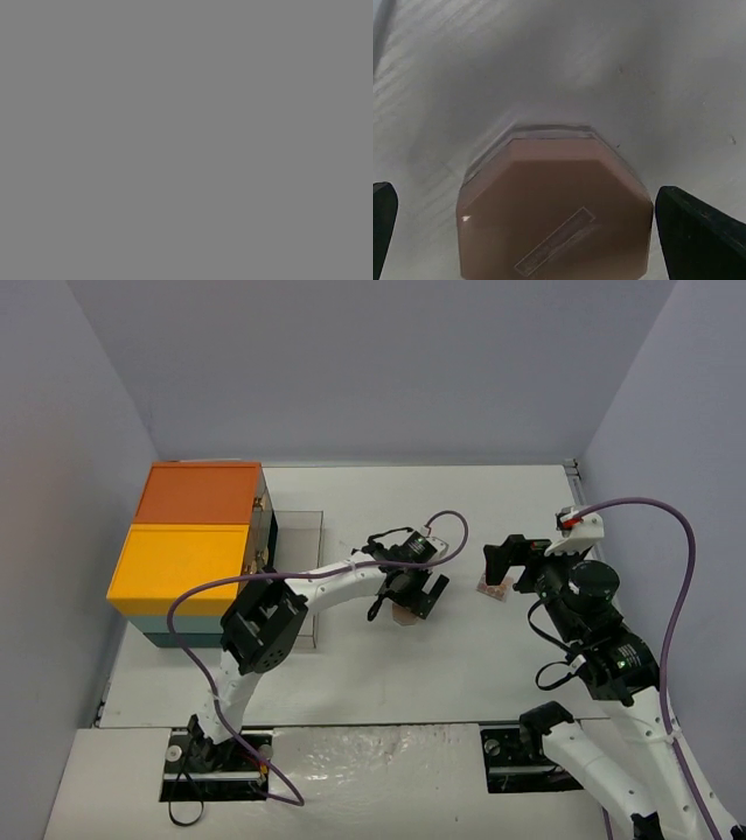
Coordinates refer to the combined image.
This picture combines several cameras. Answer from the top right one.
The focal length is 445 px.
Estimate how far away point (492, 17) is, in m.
0.14
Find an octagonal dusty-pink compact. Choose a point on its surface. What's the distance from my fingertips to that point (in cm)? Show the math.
Where the fingertips would meet: at (525, 193), depth ≈ 14.9 cm
Octagonal dusty-pink compact: at (557, 239), depth ≈ 14.2 cm
Forward = object depth − fingertip depth = 14.2 − 14.9 = -0.7 cm
Right of the fingertips ≈ 1.0 cm
Down from the fingertips ≈ 1.4 cm
Straight-line distance = √(forward² + right² + down²) = √((-0.7)² + 1.0² + 1.4²) = 1.9 cm
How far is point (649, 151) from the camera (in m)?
0.16
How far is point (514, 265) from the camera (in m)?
0.15
